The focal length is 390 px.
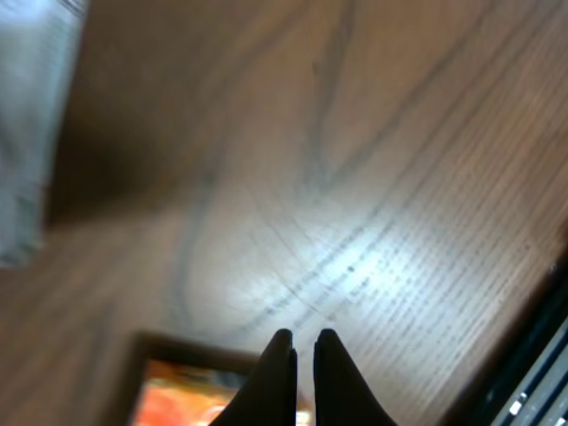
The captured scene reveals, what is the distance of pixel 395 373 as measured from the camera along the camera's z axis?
213 millimetres

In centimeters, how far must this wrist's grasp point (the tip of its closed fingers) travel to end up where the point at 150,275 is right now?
10.0

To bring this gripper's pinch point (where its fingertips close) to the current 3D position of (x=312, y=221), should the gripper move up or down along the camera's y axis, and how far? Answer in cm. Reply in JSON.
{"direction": "up", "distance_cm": 3.0}

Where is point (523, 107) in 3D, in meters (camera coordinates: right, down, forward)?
(0.131, -0.058, 0.201)

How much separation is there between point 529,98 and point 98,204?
0.728 ft

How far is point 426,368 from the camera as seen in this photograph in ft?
0.714

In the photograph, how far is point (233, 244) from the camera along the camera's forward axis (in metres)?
0.179

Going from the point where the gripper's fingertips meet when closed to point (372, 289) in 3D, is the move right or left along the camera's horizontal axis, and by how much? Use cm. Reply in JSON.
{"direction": "right", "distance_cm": 4.2}

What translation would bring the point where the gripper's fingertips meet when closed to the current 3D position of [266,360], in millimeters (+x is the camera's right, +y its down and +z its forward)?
(-8, -5, -20)

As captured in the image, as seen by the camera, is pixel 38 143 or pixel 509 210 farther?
pixel 509 210

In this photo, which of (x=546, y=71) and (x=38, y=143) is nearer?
(x=38, y=143)

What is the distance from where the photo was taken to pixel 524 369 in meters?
0.216

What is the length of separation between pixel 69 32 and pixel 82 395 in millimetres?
153

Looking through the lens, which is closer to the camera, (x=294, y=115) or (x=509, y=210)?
(x=294, y=115)

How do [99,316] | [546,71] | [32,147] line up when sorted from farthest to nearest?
[546,71]
[99,316]
[32,147]

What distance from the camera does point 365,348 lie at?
205 millimetres

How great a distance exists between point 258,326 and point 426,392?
0.372ft

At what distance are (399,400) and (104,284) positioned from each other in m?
0.170

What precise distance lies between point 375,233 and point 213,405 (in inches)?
4.48

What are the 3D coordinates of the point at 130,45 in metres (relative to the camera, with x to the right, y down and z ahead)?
(-0.061, -0.067, 0.155)

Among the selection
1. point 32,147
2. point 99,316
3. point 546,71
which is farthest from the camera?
point 546,71

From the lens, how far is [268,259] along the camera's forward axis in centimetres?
18.4

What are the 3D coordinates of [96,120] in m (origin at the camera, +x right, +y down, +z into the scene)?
(-0.075, -0.037, 0.157)

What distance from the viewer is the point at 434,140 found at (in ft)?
0.632

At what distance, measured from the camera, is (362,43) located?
17.5 centimetres

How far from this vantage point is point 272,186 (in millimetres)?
178

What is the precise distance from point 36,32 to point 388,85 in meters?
0.142
